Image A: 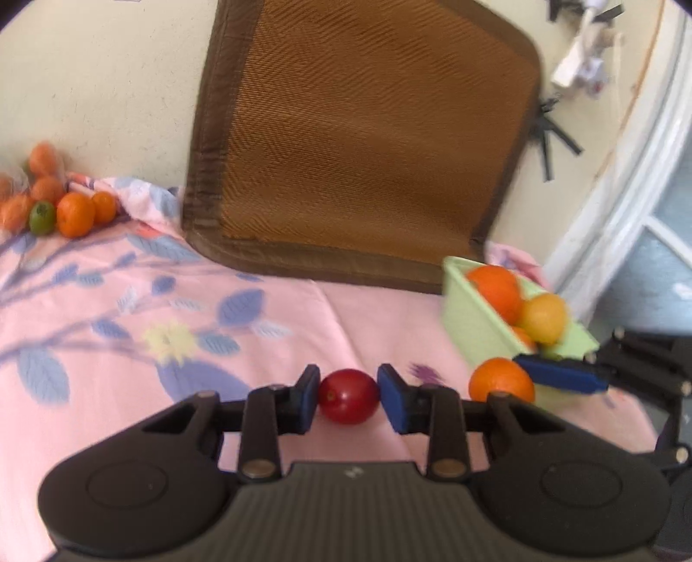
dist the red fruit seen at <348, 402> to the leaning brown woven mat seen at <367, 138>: 0.256 m.
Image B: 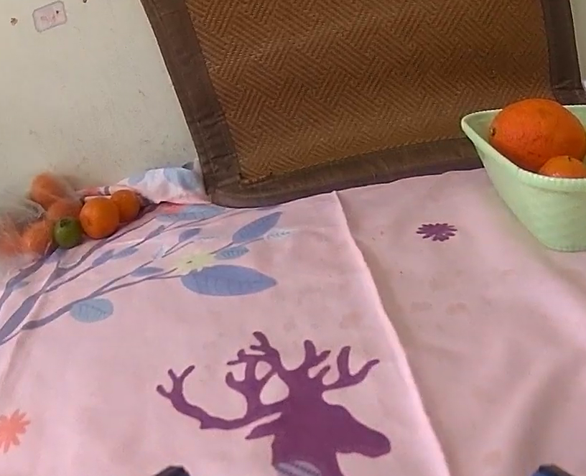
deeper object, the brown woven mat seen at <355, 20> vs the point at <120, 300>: The brown woven mat seen at <355, 20>.
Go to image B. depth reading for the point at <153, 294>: 0.344 m.
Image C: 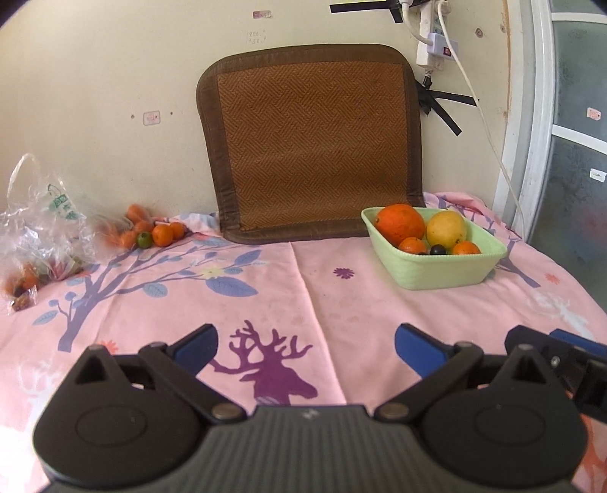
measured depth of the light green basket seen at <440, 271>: 0.292 m.
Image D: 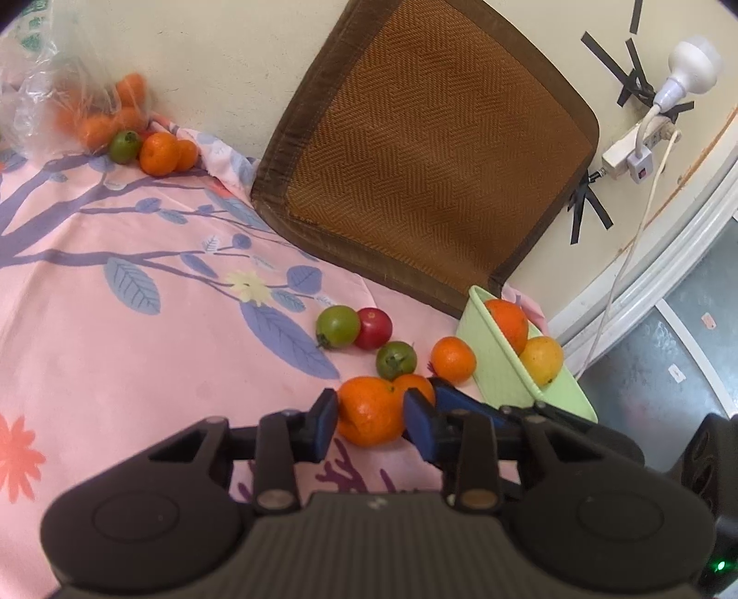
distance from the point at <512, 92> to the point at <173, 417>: 0.415 m.
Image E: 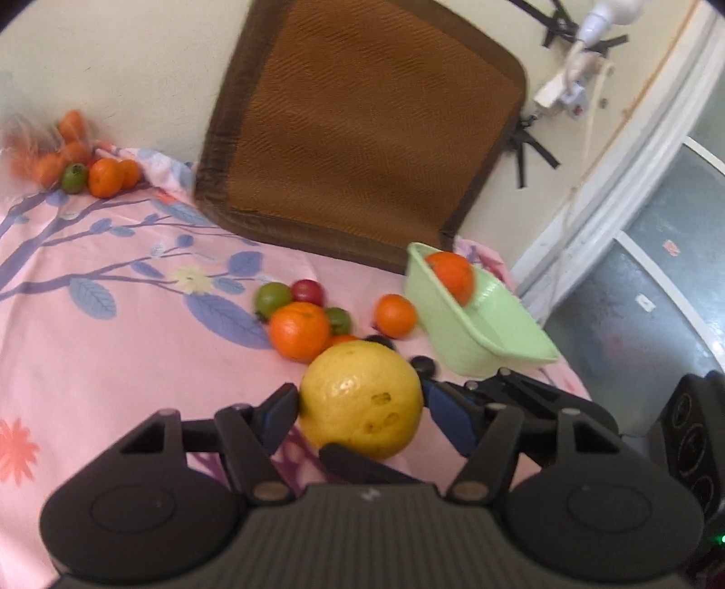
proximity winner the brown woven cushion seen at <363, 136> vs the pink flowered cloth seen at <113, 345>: The pink flowered cloth.
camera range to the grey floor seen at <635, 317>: 0.480 m.
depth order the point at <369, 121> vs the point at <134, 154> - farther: The point at <369, 121>.
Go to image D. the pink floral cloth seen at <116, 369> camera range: 0.112 m.
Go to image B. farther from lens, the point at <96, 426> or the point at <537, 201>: The point at <537, 201>.
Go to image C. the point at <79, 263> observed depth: 0.337 m.
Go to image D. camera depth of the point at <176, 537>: 0.044 m.
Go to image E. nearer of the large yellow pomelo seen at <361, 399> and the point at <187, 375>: The large yellow pomelo seen at <361, 399>.
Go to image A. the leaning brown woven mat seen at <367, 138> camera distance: 0.290 m.
